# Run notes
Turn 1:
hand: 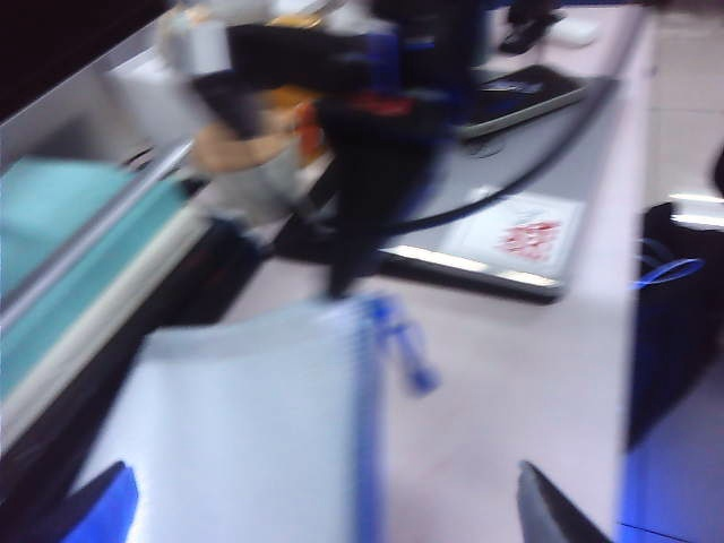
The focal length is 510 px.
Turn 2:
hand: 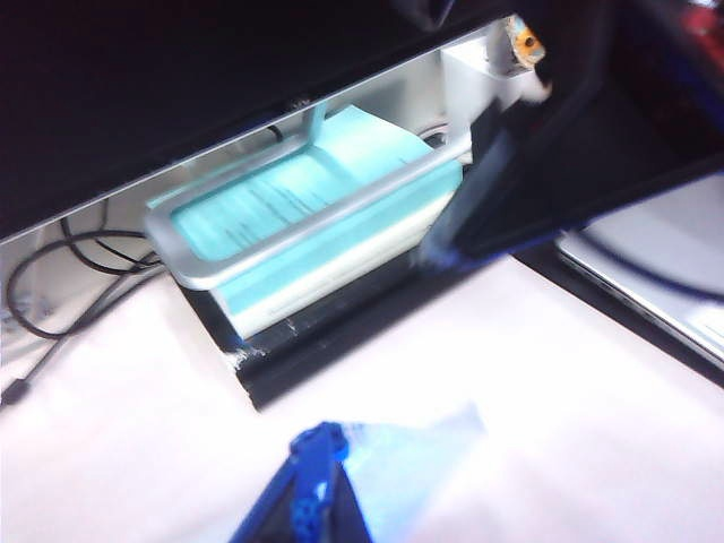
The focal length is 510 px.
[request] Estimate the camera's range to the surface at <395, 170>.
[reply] It's 474 millimetres away.
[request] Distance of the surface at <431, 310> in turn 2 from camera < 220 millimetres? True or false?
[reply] false
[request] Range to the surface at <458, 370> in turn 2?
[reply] 422 millimetres, roughly.
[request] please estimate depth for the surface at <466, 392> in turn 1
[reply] Close to 350 millimetres.
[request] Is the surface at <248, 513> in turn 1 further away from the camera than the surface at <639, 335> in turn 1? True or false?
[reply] false
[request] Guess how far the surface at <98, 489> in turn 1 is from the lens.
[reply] Its depth is about 84 millimetres.
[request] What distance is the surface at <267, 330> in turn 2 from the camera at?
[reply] The camera is 421 millimetres from the surface at <267, 330> in turn 2.
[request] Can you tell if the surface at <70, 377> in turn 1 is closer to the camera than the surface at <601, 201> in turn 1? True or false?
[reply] true
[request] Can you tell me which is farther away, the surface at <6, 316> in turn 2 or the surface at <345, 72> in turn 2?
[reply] The surface at <6, 316> in turn 2 is the farther one.
